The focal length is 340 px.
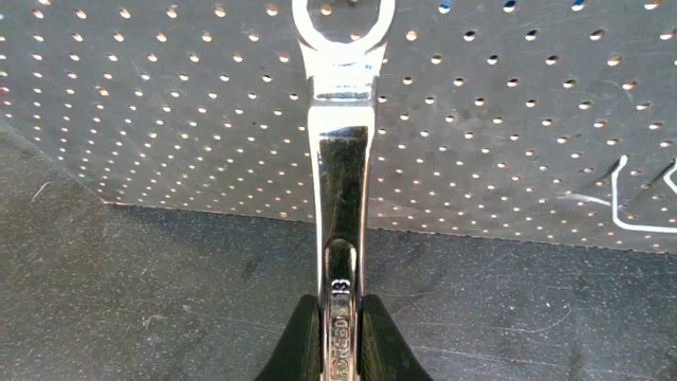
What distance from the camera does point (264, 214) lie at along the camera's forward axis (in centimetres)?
33.4

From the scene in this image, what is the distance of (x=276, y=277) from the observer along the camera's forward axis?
0.309 meters

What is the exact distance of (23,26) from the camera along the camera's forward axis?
0.188 metres

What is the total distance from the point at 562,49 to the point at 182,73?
7.69 inches

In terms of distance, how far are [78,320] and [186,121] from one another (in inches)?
8.88

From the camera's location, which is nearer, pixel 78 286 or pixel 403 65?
pixel 403 65

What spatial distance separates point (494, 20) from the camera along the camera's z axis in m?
0.145

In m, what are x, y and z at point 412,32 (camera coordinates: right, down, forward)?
(0.037, -0.073, 0.157)

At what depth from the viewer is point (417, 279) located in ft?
0.963

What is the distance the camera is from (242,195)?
30.8 cm

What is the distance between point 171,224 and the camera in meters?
0.350

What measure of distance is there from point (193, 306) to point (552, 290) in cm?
30.6

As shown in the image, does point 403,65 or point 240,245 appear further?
point 240,245

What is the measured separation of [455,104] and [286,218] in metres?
0.199

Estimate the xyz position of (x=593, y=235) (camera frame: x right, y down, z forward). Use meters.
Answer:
(0.210, 0.035, 0.272)

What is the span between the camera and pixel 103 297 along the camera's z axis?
12.55 inches
